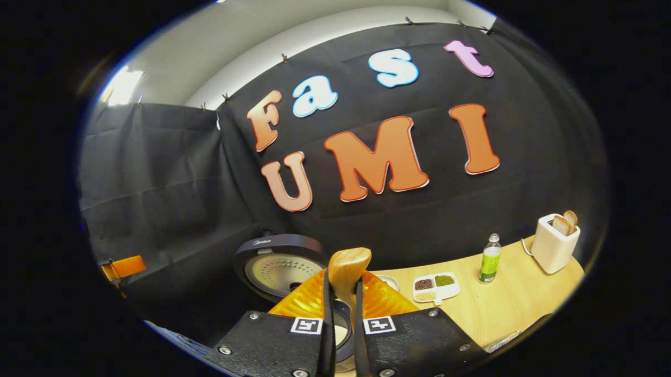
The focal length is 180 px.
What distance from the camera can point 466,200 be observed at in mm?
562

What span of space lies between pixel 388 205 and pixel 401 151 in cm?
24.8

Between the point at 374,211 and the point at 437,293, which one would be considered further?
the point at 374,211

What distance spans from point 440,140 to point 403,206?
0.33 meters

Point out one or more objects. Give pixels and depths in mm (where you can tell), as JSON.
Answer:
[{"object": "raised lid", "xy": [277, 267], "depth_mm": 326}, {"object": "small green-labelled bottle", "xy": [489, 258]}, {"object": "white toaster", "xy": [554, 241]}, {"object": "wooden spoon", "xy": [347, 269], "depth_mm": 110}]

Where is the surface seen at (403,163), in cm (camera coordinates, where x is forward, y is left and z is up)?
(63.8, -25.9, 11.0)

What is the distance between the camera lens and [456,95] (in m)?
0.49

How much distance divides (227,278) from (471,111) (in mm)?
1429

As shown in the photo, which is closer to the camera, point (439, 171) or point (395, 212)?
point (439, 171)

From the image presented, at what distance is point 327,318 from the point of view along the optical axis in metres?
0.07

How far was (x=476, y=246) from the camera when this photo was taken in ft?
1.83

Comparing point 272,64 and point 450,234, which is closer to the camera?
point 450,234

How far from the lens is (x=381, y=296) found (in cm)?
9.1

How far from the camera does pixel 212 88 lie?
1042mm

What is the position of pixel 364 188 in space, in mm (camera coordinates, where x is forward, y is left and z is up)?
(720, -119, 1)

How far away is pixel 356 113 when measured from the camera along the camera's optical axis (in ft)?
2.22

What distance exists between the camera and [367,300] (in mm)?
88

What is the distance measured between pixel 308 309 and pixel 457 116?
0.76m
